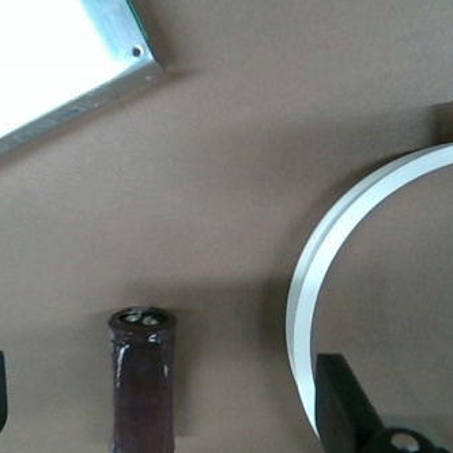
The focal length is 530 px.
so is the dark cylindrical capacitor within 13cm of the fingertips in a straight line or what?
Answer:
Yes.
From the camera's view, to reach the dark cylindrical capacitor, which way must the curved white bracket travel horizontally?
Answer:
Left.
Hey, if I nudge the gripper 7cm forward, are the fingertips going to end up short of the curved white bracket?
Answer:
No.
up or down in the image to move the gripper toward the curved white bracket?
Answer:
Up.
